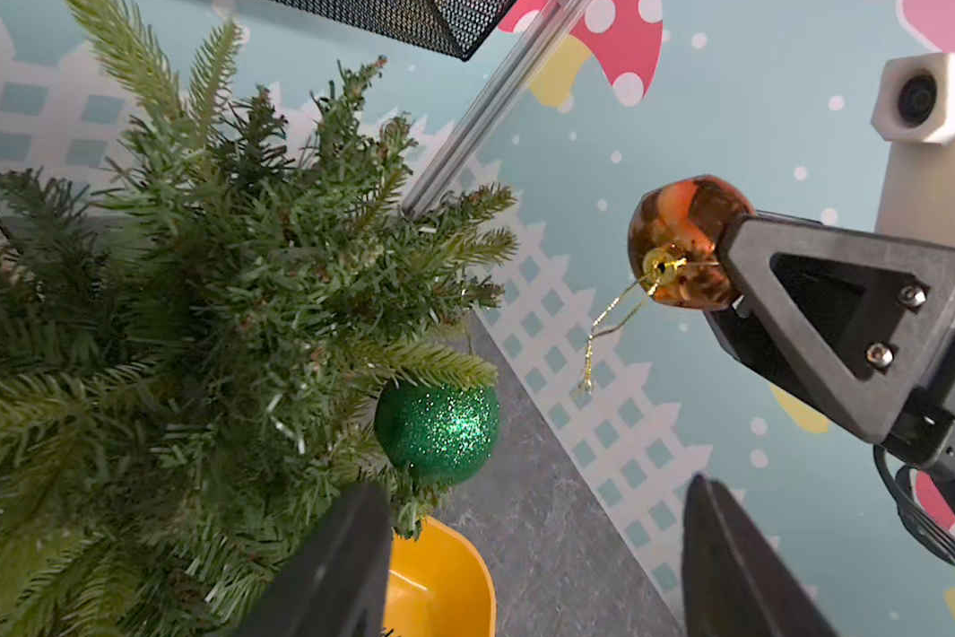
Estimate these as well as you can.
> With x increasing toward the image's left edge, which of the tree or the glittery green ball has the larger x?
the tree
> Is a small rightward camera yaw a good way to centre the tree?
no
